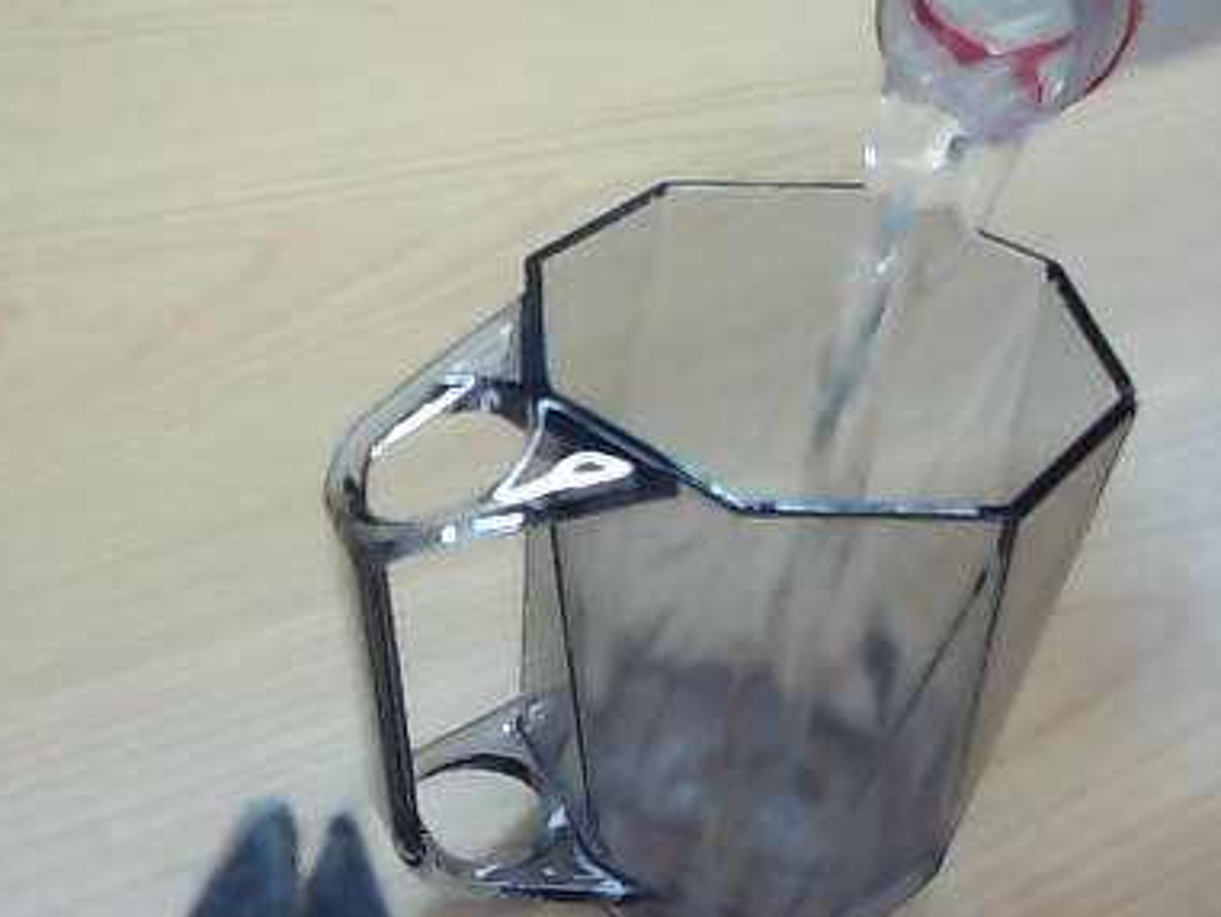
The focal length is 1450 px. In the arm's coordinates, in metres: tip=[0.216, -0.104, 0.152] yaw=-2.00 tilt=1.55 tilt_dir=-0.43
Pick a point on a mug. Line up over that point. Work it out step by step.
Mug: at (805, 572)
Going straight down, the gripper lands: below the image
Offset right in the image: about 0.050 m
Offset up in the image: about 0.069 m
Image right, in the arm's axes = (cos(yaw), sin(yaw)) = (cos(-2.00), sin(-2.00)) = (-0.416, -0.909)
Image up, in the arm's axes = (-sin(yaw), cos(yaw)) = (0.909, -0.416)
Move = offset right * image right + offset up * image up = 0.050 * (-0.416, -0.909) + 0.069 * (0.909, -0.416) = (0.042, -0.074) m
Target = tip + move = (0.216, -0.104) + (0.042, -0.074) = (0.258, -0.178) m
Distance to move = sqrt(0.042^2 + (-0.074)^2) = 0.085 m
Lined up to begin with (within 0.02 m)? 0.085 >= 0.02, so no
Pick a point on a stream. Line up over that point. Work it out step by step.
Stream: at (870, 315)
Going straight down, the gripper lands: below the image
Offset right in the image: about 0.074 m
Offset up in the image: about 0.132 m
Image right, in the arm's axes = (cos(yaw), sin(yaw)) = (cos(-2.00), sin(-2.00)) = (-0.416, -0.909)
Image up, in the arm's axes = (-sin(yaw), cos(yaw)) = (0.909, -0.416)
Move = offset right * image right + offset up * image up = 0.074 * (-0.416, -0.909) + 0.132 * (0.909, -0.416) = (0.089, -0.122) m
Target = tip + move = (0.216, -0.104) + (0.089, -0.122) = (0.305, -0.226) m
Distance to move = sqrt(0.089^2 + (-0.122)^2) = 0.151 m
Lined up to begin with (within 0.02 m)? 0.151 >= 0.02, so no
